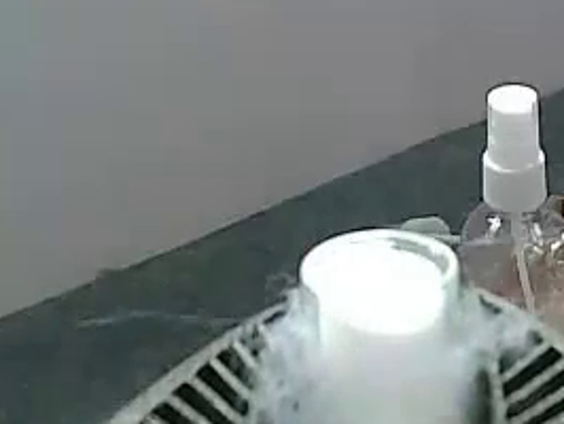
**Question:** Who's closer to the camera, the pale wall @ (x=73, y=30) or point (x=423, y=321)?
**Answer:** point (x=423, y=321)

